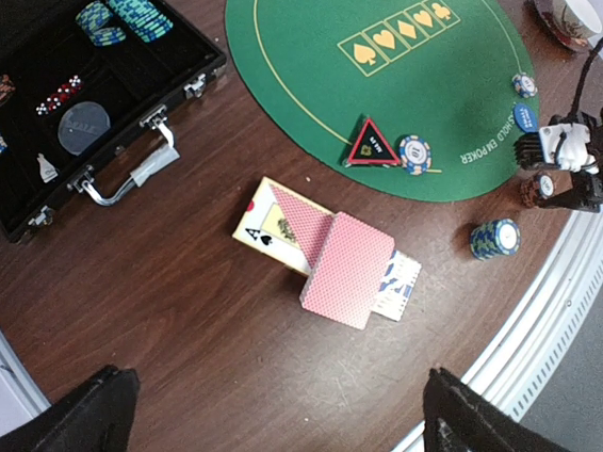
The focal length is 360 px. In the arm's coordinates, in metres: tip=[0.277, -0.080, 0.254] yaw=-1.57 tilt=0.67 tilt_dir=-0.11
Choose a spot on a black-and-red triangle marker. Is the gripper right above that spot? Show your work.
Black-and-red triangle marker: at (372, 150)
Going straight down, the gripper lands at: (252, 322)
Error right in the picture ≈ 0.124 m
Error up in the picture ≈ 0.175 m
Picture right, in the arm's axes = (cos(yaw), sin(yaw)) = (cos(-1.57), sin(-1.57)) = (0.001, -1.000)
Picture up, in the arm's axes = (-sin(yaw), cos(yaw)) = (1.000, 0.001)
Move = error right × picture right + error up × picture up = 0.124 × (0.001, -1.000) + 0.175 × (1.000, 0.001) = (0.175, -0.124) m
New position = tip + move = (0.277, -0.080) + (0.175, -0.124) = (0.452, -0.204) m
Distance to move = √(0.175² + (-0.124)²) = 0.214 m
Lined up (within 0.02 m)? 0.214 ≥ 0.02, so no
